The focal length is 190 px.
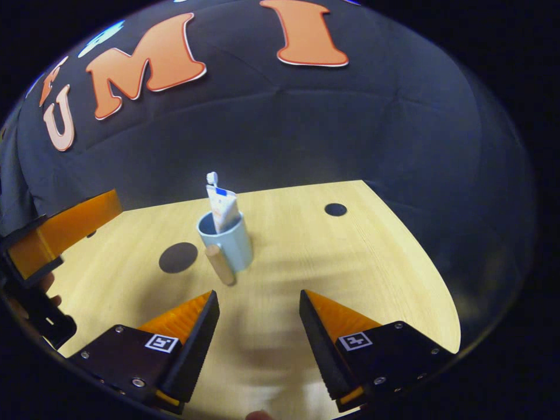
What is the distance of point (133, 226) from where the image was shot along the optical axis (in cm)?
45.7

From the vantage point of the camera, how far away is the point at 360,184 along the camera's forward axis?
520mm

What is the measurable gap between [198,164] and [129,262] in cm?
34.4

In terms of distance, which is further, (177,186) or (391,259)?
(177,186)

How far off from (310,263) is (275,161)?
30.5cm

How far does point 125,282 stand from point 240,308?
0.28 meters

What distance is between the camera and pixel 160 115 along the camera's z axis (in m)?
0.33

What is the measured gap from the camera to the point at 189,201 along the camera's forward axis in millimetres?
540

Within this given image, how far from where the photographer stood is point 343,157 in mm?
478

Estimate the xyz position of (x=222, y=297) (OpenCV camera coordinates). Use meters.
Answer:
(-0.089, 0.160, 0.261)

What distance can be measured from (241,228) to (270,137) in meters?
0.28

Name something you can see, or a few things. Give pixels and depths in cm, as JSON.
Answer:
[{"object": "pale-blue mug", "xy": [228, 240], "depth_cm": 25.9}]

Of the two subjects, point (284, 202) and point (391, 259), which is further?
point (284, 202)

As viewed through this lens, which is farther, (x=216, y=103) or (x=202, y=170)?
(x=202, y=170)

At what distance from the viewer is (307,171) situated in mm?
509

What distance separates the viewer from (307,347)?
181 mm

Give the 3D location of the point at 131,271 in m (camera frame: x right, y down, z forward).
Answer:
(-0.330, 0.159, 0.303)

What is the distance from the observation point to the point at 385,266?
281 mm
